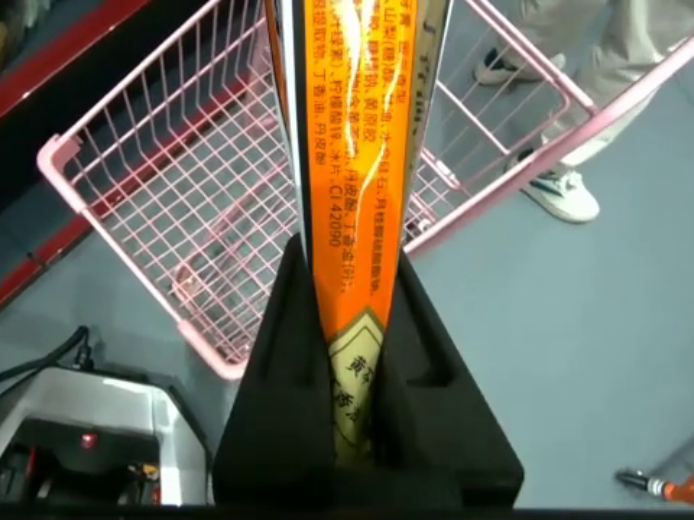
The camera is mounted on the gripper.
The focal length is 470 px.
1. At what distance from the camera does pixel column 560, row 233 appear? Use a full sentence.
From the viewpoint of this photo, pixel column 560, row 233 is 4.6 feet away.
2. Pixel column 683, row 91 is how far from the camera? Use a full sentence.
Pixel column 683, row 91 is at a depth of 5.0 feet.
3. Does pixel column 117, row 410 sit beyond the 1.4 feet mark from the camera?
yes
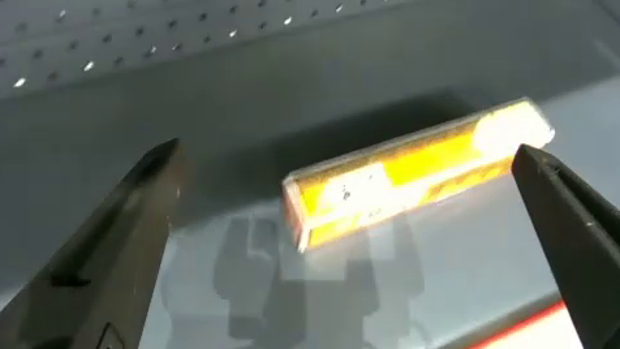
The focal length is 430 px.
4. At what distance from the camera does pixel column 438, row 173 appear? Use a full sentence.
From the viewpoint of this photo, pixel column 438, row 173 is 0.9 feet away.
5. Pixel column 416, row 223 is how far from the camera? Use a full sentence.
Pixel column 416, row 223 is at a depth of 1.0 feet.
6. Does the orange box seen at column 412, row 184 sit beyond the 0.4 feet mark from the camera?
yes
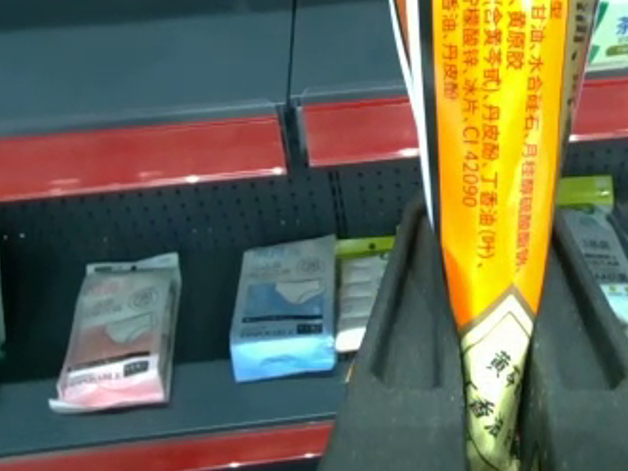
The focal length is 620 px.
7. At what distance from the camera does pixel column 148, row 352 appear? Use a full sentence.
From the viewpoint of this photo, pixel column 148, row 352 is 2.6 feet away.
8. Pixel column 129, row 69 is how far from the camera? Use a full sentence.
Pixel column 129, row 69 is at a depth of 1.6 feet.
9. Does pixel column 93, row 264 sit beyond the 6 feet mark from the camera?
no
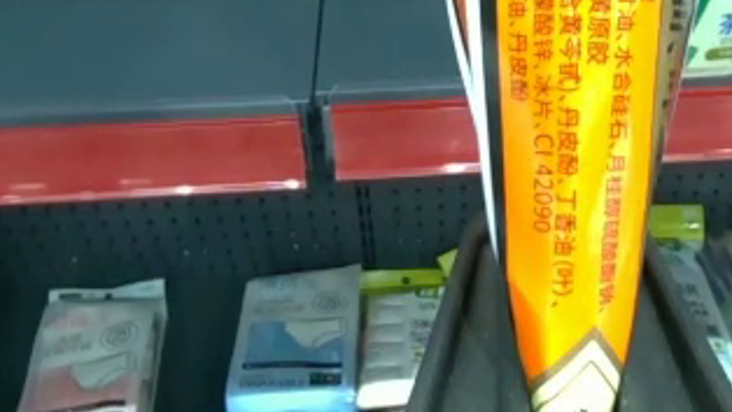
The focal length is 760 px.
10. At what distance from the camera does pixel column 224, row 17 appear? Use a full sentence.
From the viewpoint of this photo, pixel column 224, row 17 is 1.7 feet away.
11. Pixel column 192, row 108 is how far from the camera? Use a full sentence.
Pixel column 192, row 108 is at a depth of 1.4 feet.
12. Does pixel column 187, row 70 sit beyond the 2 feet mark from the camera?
no
